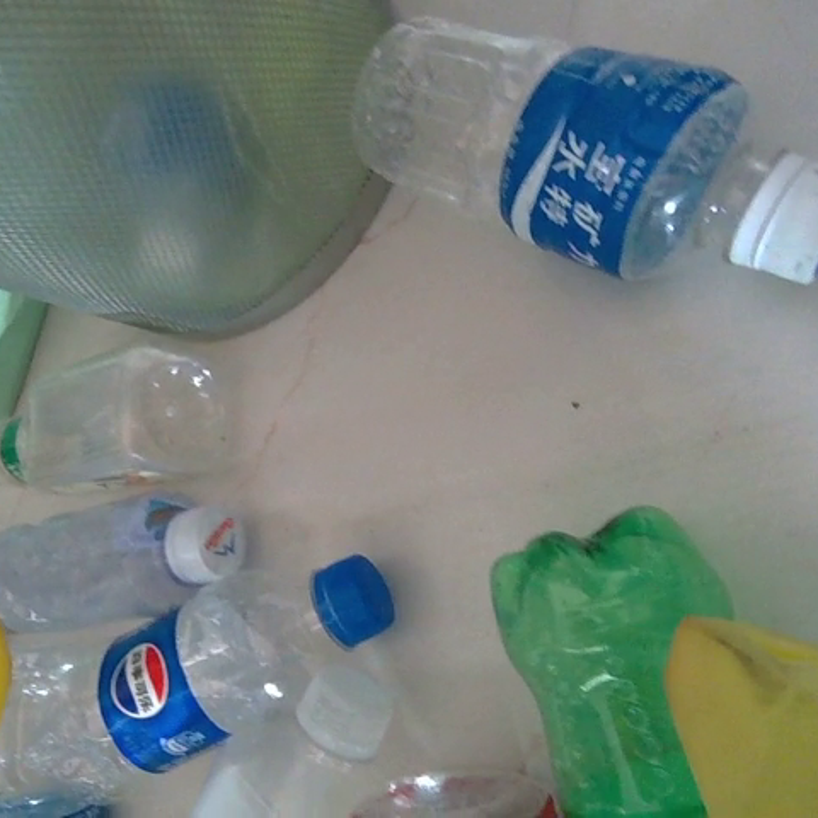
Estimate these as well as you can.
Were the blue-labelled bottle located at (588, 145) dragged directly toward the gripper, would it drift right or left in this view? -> left
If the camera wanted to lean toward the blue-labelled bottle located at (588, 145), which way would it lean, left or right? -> right
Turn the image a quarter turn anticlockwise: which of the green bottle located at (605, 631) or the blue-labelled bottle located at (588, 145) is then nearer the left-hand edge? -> the blue-labelled bottle
